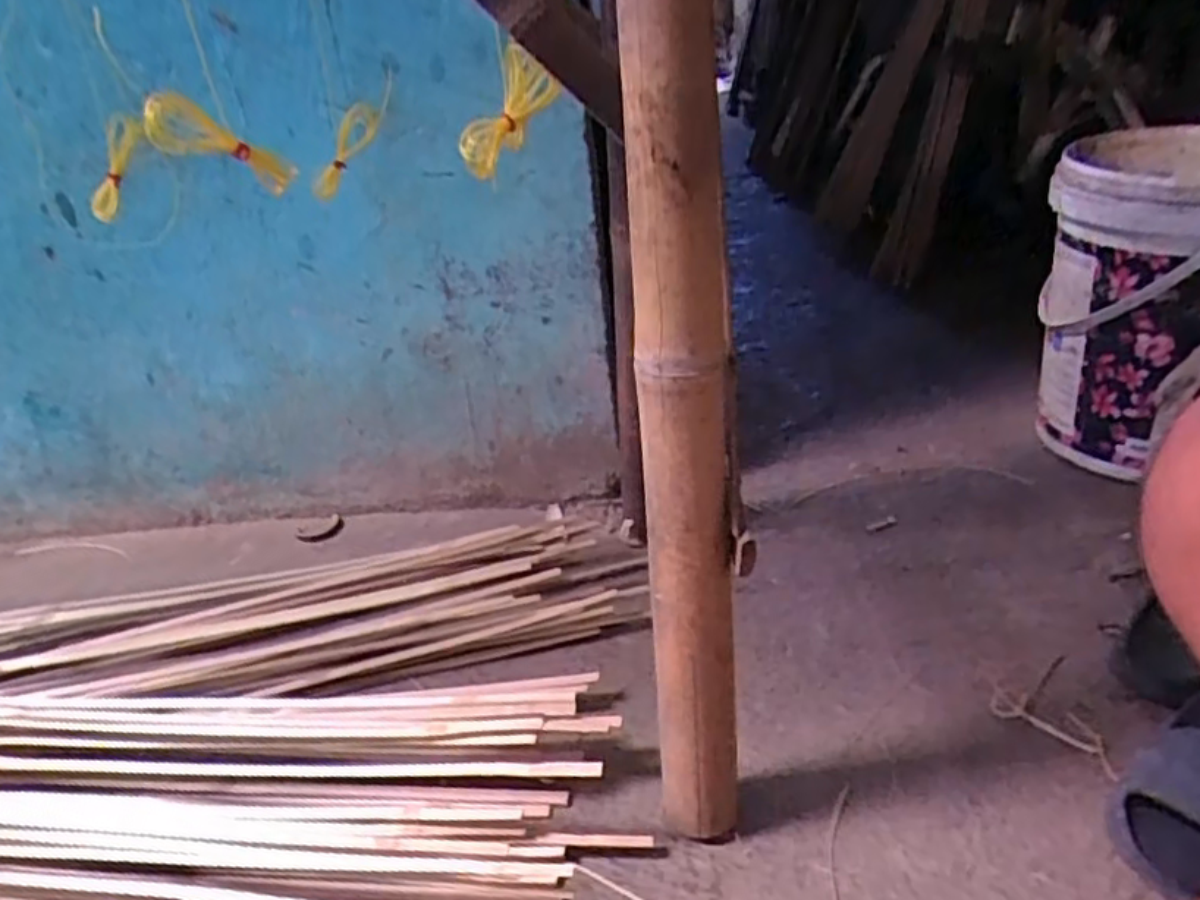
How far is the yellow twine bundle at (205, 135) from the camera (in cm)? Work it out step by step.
Edges: (143, 102), (283, 193)
Actual size ≈ 10.0 cm
Size in pixels = √((283 - 143)² + (193 - 102)²) = 167 px
Focal length ≈ 870 px
Distance from the camera = focal length · actual size / size in pixels = 870 · 10.0 / 167 = 52.1 cm
